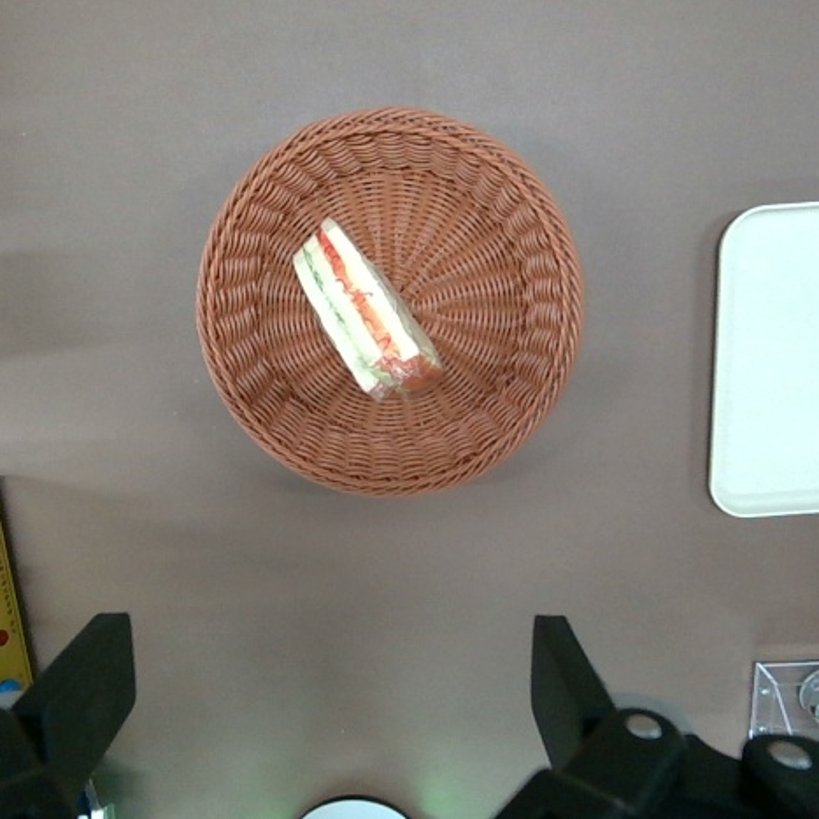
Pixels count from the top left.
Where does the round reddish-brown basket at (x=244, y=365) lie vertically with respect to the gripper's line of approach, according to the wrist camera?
21 millimeters up
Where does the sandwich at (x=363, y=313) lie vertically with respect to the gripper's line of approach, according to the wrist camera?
65 millimeters up
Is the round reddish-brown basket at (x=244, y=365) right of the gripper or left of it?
left
